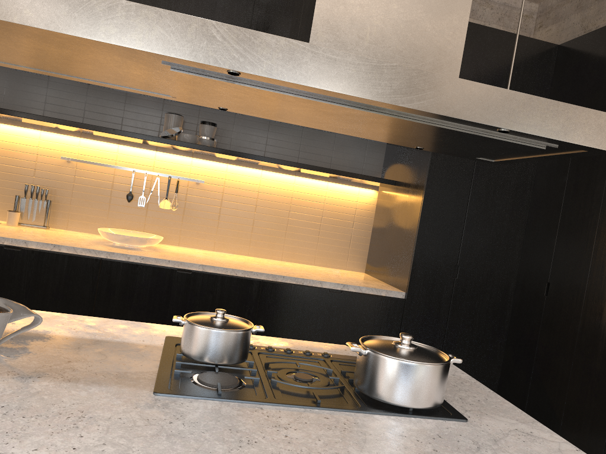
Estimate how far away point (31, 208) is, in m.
4.171
